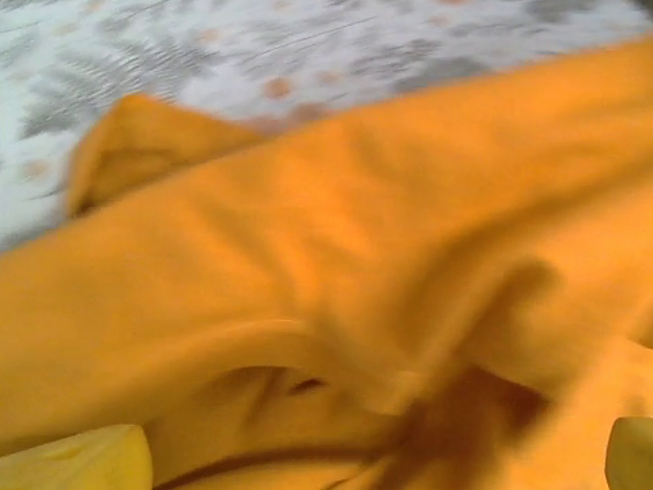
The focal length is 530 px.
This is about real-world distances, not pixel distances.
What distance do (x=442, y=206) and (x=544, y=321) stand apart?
0.046m

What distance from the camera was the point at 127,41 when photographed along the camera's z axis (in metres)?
0.436

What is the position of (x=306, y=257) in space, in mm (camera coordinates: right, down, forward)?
(-6, 4, 179)

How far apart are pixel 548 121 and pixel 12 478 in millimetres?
143

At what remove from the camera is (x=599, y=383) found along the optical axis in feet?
0.525

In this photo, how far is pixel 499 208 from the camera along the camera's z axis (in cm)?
15.7

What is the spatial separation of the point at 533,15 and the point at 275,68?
290 millimetres

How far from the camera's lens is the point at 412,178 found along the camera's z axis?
16.2 cm

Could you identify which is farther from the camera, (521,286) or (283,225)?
(283,225)

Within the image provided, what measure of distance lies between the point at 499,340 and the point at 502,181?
0.162ft

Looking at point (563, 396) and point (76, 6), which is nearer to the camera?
point (563, 396)

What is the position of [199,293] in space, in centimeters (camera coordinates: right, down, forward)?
(-4.3, 1.6, 18.2)

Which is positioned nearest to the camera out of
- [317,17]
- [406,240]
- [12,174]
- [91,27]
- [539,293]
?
[539,293]

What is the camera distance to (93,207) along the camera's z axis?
0.334m

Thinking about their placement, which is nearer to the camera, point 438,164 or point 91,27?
point 438,164

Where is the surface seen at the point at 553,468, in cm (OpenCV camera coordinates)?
(7.8, 7.8, 17.6)

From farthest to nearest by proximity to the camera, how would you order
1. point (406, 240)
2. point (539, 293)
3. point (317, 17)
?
point (317, 17) → point (406, 240) → point (539, 293)

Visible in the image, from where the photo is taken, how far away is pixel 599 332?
0.481 ft

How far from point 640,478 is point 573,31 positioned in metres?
0.560

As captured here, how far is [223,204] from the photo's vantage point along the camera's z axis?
0.175 meters

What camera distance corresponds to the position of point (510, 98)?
5.79 inches

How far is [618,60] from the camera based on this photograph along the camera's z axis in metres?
0.140

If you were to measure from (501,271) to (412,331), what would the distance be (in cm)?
4.1
